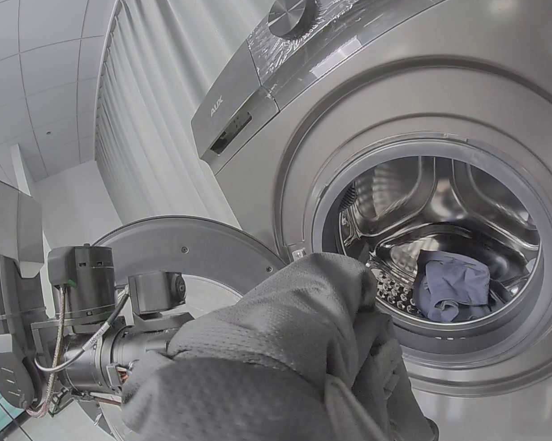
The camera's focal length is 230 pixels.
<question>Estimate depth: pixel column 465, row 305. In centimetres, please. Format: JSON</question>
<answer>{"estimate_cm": 29.8}</answer>
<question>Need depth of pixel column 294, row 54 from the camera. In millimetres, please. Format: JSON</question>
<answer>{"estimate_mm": 229}</answer>
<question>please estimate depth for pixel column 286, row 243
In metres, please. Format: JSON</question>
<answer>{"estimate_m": 0.389}</answer>
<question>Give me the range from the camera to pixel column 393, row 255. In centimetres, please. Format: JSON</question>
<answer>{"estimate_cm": 57.3}</answer>
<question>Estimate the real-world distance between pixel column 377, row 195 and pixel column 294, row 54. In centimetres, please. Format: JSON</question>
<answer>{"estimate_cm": 41.2}</answer>
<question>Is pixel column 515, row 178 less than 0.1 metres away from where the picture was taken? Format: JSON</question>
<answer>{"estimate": false}</answer>
